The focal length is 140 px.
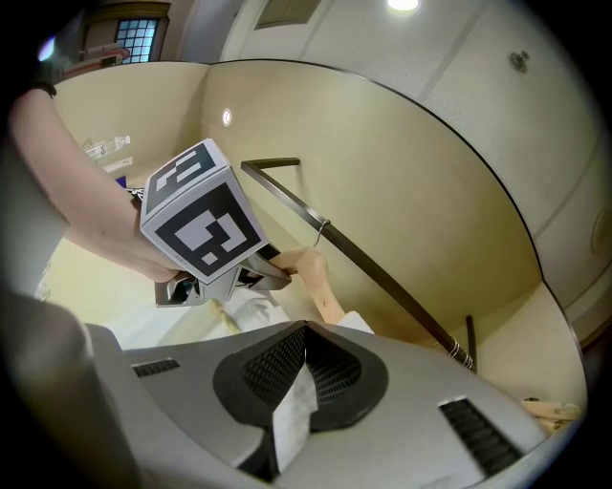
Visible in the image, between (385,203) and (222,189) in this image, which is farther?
(385,203)

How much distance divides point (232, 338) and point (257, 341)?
1.6 cm

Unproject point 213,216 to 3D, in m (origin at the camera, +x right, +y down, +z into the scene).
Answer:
(-0.056, -0.019, 0.077)

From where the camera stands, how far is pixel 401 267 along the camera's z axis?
397 millimetres

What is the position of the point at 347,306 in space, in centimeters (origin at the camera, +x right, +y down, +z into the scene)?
(15.9, 23.3, 53.9)

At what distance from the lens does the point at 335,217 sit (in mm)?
455

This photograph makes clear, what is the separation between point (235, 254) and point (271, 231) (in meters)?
0.508

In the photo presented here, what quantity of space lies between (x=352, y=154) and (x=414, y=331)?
0.679 m

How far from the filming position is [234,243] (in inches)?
3.81

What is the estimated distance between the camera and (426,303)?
38.6cm

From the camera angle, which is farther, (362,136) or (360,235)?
(360,235)

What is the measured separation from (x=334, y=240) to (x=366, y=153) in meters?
0.250

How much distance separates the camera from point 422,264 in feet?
1.157

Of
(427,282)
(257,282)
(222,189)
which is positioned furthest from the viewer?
(427,282)

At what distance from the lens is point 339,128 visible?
315 millimetres

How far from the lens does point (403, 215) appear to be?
0.333m

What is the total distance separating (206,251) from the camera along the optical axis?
0.087 meters

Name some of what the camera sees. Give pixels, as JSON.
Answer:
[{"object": "rail", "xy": [383, 276]}]
